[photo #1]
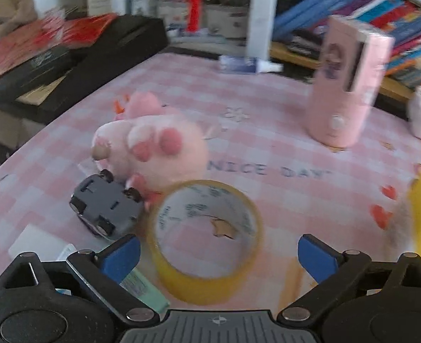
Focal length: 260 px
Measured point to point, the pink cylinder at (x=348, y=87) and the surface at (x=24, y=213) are 15.0 inches apart.
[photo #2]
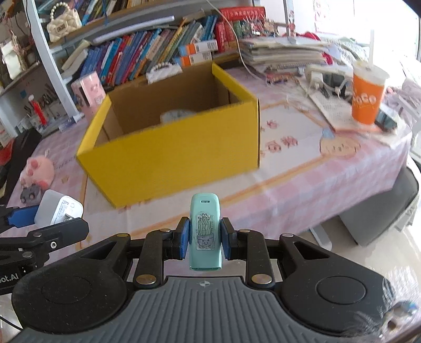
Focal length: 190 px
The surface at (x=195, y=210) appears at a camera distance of 5.5 inches.
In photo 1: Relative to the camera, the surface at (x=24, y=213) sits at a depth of 8.9 inches.
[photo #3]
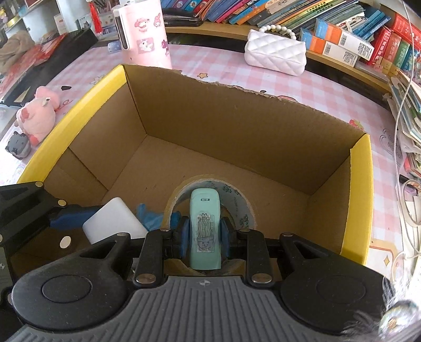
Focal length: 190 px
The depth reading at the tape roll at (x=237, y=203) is 7.0 inches.
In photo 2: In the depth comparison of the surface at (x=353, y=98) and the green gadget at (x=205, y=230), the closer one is the green gadget at (x=205, y=230).
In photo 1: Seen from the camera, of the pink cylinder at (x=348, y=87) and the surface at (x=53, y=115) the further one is the surface at (x=53, y=115).
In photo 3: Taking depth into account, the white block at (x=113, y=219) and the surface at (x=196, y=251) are 2.6 inches apart.
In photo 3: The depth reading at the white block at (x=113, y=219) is 5.2 inches.
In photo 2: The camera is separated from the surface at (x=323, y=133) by 13.1 inches.
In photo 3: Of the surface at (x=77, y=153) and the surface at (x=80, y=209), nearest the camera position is the surface at (x=80, y=209).
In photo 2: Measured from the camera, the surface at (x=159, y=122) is 17.1 inches away.
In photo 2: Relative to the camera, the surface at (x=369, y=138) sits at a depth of 11.8 inches.
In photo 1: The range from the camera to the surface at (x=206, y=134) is 13.0 inches.
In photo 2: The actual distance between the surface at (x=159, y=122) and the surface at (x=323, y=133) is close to 14.0 inches.
